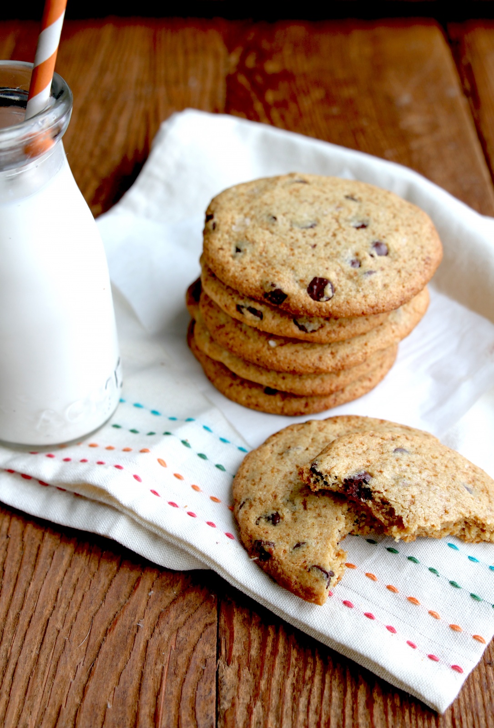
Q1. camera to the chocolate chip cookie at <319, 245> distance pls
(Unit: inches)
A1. About 14.7 in from the camera.

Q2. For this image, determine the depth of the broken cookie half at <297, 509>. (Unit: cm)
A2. 34.4 cm, roughly.

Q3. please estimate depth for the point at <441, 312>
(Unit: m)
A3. Looks like 0.434 m.

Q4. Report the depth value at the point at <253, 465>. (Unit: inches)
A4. Somewhere near 14.4 in.

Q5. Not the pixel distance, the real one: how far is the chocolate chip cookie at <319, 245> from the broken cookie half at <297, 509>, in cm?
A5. Around 9.5 cm.

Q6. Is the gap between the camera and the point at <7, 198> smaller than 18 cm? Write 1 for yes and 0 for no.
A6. 0

